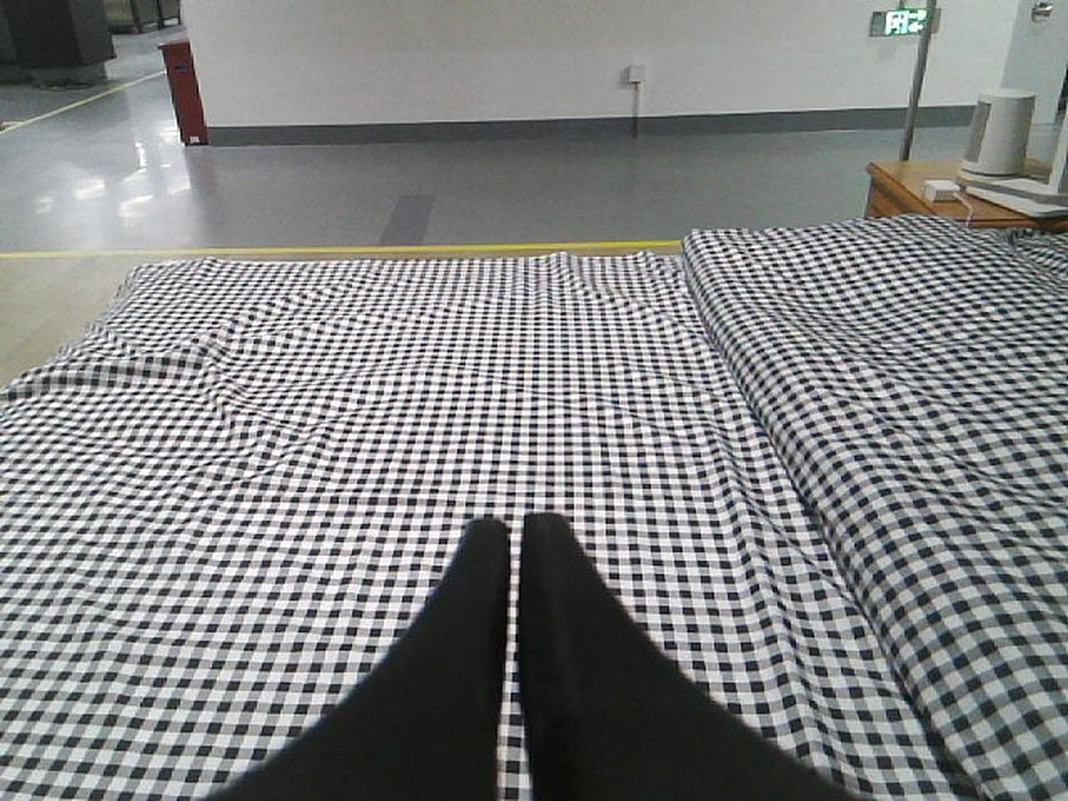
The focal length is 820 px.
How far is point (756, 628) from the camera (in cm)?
69.9
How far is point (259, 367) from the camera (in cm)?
117.2
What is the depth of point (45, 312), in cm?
272.4
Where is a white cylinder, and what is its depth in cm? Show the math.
Location: (995, 154)
Opposite edges: (990, 176), (1005, 88)
Span in the image = sqrt((1005 - 990)^2 + (176 - 88)^2) = 89 px
Actual span ≈ 18.6 cm
Depth = focal length * actual span / span in the image = 820 * 18.6 / 89 = 171.4 cm
